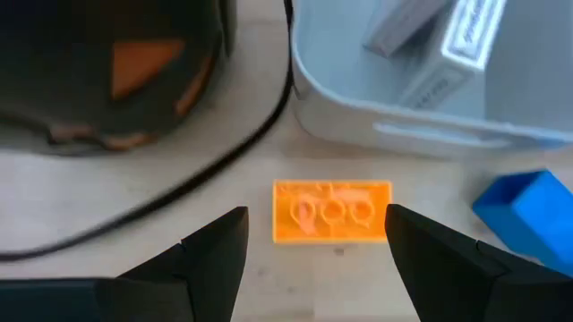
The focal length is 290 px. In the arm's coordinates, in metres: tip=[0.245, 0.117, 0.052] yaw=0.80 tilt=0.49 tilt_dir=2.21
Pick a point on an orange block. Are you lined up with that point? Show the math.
Orange block: pixel (331, 212)
Spot straight below the gripper: (300, 211)
Offset right in the image: about 0.017 m
Offset up in the image: about -0.002 m
Image right, in the arm's axes = (cos(yaw), sin(yaw)) = (cos(0.80), sin(0.80)) = (0.697, 0.717)
Image up, in the arm's axes = (-sin(yaw), cos(yaw)) = (-0.717, 0.697)
Move = offset right * image right + offset up * image up = 0.017 * (0.697, 0.717) + (-0.002) * (-0.717, 0.697) = (0.013, 0.011) m
Goal = tip + move = (0.245, 0.117) + (0.013, 0.011) = (0.258, 0.128) m
Distance to move = sqrt(0.013^2 + 0.011^2) = 0.017 m
Lined up (within 0.02 m)? 0.017 < 0.02, so yes
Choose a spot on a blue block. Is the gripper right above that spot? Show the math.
Blue block: pixel (528, 213)
Spot straight below the gripper: (300, 211)
Offset right in the image: about 0.117 m
Offset up in the image: about -0.002 m
Image right, in the arm's axes = (cos(yaw), sin(yaw)) = (cos(0.80), sin(0.80)) = (0.697, 0.717)
Image up, in the arm's axes = (-sin(yaw), cos(yaw)) = (-0.717, 0.697)
Move = offset right * image right + offset up * image up = 0.117 * (0.697, 0.717) + (-0.002) * (-0.717, 0.697) = (0.083, 0.082) m
Goal = tip + move = (0.245, 0.117) + (0.083, 0.082) = (0.328, 0.199) m
Distance to move = sqrt(0.083^2 + 0.082^2) = 0.117 m
Lined up (within 0.02 m)? 0.117 >= 0.02, so no
